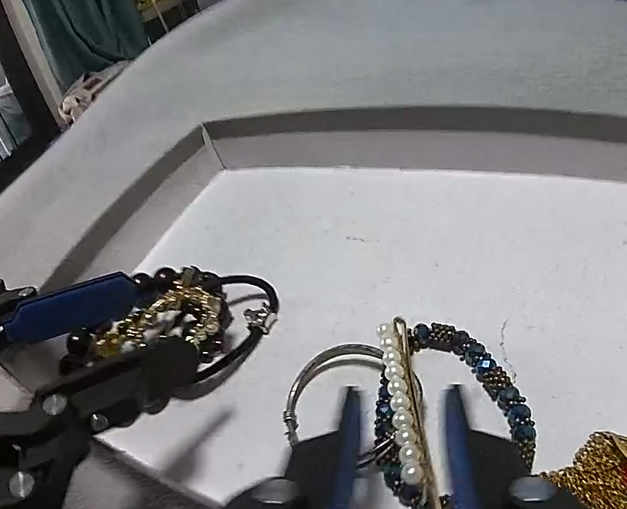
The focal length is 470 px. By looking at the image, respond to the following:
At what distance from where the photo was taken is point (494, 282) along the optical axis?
0.557 ft

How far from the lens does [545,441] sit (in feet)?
0.390

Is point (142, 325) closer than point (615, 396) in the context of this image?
No

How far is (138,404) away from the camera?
0.124m

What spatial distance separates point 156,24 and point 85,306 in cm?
215.3

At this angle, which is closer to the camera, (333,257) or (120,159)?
(333,257)

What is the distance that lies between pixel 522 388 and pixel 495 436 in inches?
1.99

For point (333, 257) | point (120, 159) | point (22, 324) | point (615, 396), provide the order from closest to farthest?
point (615, 396)
point (22, 324)
point (333, 257)
point (120, 159)

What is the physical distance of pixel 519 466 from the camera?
8.2cm

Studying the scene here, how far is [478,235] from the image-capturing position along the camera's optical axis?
0.191 m

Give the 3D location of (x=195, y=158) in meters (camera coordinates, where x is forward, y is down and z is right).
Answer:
(0.287, -0.060, -0.075)

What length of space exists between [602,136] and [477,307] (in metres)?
0.102

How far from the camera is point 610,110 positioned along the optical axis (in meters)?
0.247

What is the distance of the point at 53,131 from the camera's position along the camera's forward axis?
6.072 ft

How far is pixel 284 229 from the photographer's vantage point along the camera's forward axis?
0.771 ft

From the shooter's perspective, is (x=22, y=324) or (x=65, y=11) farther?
(x=65, y=11)

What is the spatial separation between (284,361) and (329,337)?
20mm

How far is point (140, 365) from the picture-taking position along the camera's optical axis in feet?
0.419

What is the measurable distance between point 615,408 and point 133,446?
0.574 ft

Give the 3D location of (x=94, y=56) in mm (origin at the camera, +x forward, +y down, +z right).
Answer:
(1669, -812, -929)

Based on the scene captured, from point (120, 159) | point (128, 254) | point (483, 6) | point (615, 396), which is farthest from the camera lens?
point (483, 6)

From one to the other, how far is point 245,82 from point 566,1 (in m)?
0.427

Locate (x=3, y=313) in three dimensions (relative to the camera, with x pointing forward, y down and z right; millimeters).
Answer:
(160, 20, -128)
